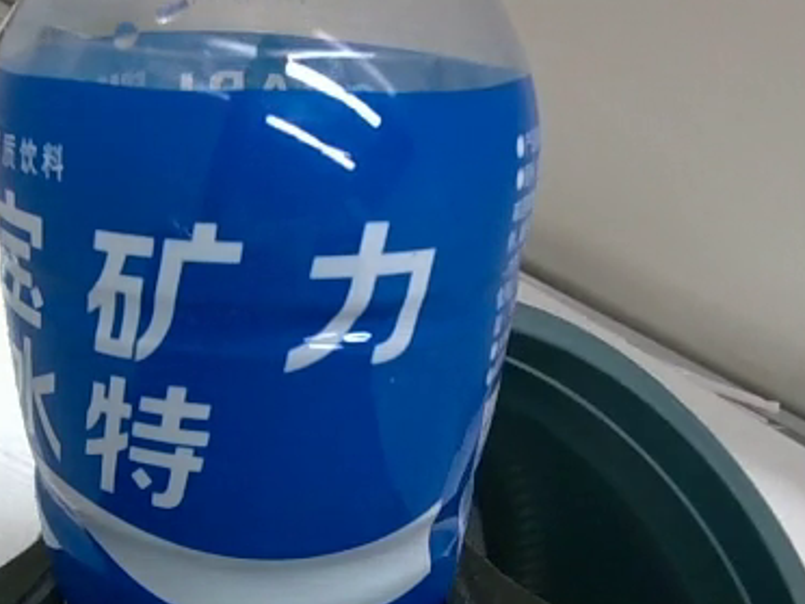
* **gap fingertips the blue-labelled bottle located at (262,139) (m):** 0.09
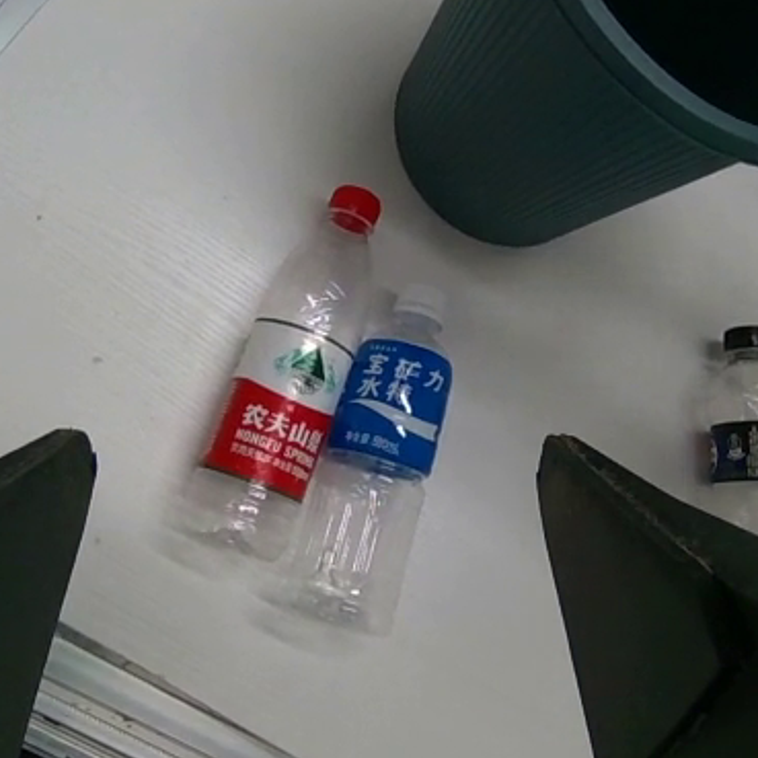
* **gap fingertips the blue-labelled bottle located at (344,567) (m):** 0.36
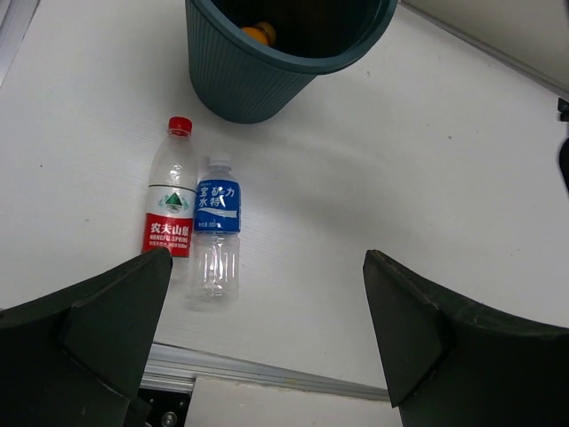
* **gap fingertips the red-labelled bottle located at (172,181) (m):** 0.34
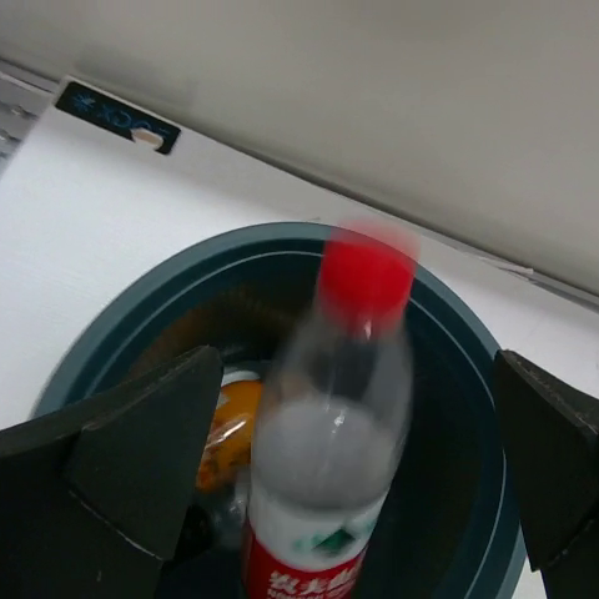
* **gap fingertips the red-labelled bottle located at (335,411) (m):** 0.05
